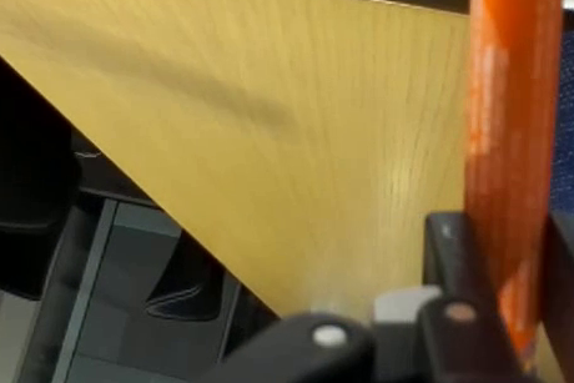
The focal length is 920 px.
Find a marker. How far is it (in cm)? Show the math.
Pixel: (519, 55)
Opposite edges: (466, 124), (554, 129)
Size in the image = √((554 - 466)² + (129 - 124)²) = 88 px
Real size ≈ 1.5 cm
Distance = focal length × real size / size in the image = 920 × 1.5 / 88 = 15.7 cm
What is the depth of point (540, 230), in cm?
15.9
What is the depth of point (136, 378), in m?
4.964
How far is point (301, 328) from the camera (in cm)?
11.9
